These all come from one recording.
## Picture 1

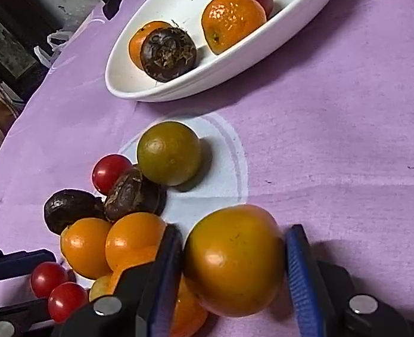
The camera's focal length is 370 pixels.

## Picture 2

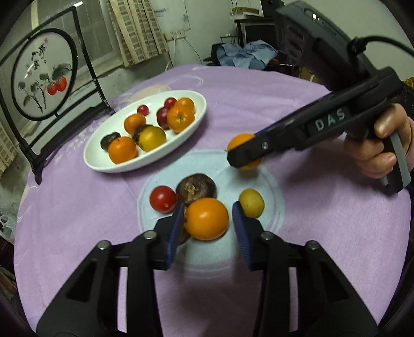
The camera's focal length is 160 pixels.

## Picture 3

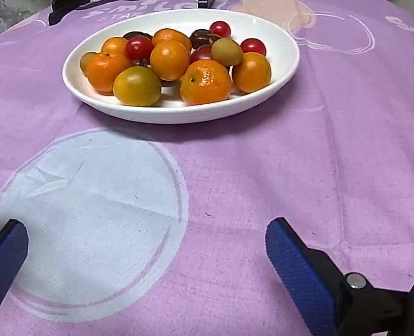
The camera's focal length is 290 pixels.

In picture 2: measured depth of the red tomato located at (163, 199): 152 mm
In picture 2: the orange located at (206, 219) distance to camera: 119 mm
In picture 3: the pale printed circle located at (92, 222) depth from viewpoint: 179 mm
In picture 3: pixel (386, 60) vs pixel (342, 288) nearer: pixel (342, 288)
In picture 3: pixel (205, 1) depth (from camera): 445 mm
